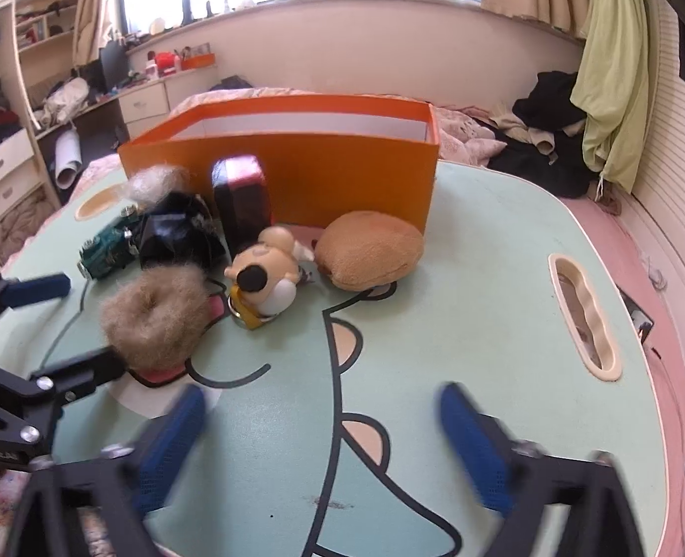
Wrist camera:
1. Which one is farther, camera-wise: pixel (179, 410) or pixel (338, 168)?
pixel (338, 168)
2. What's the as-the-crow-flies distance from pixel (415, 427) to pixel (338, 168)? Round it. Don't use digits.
fourteen centimetres
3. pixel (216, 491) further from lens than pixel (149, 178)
no
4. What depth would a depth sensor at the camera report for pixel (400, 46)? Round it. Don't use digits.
one hundred five centimetres
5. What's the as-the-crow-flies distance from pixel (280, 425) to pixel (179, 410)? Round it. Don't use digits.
four centimetres
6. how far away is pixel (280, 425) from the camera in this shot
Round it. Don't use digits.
eleven centimetres
